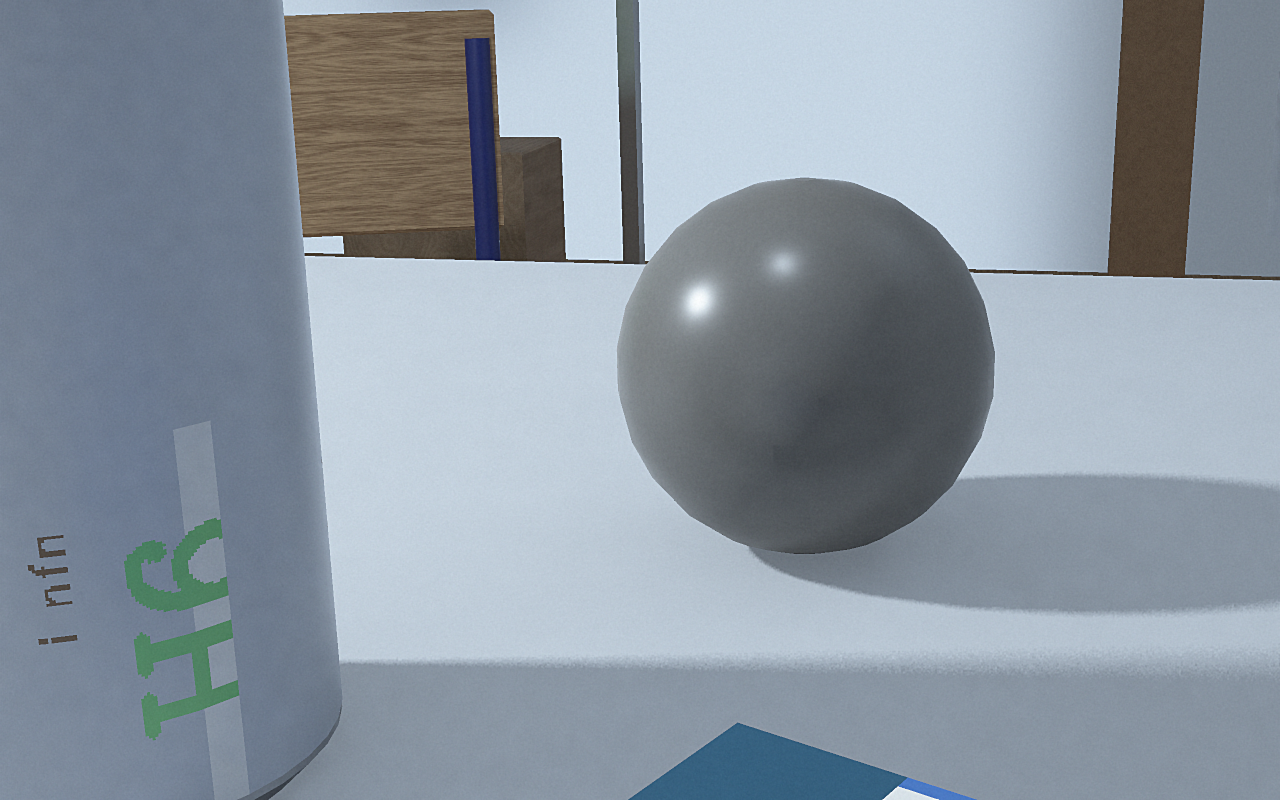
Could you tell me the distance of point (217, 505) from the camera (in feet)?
0.520

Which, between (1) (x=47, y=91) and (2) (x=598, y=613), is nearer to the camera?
(1) (x=47, y=91)

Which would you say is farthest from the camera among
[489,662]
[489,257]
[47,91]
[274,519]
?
[489,257]

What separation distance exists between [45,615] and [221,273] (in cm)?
3.7

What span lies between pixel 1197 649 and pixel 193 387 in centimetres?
13.3

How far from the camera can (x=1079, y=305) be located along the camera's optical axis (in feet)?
1.309

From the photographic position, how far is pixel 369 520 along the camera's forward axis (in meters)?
0.262

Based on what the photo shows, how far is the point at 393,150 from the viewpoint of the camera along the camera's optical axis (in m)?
1.772

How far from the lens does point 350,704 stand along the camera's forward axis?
0.649 feet

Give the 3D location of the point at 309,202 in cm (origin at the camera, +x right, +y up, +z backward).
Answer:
(-37.2, 22.2, -177.6)

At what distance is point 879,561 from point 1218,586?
48 mm

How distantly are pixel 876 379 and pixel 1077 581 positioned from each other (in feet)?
0.153

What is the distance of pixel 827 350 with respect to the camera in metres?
0.211

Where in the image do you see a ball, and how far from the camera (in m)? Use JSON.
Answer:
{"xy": [805, 365], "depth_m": 0.211}

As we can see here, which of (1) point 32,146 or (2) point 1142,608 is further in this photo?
(2) point 1142,608

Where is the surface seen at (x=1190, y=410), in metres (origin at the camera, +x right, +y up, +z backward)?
(0.108, -0.002, -0.310)

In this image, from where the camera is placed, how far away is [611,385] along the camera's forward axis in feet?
1.108

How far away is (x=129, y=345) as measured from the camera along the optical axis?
5.87 inches
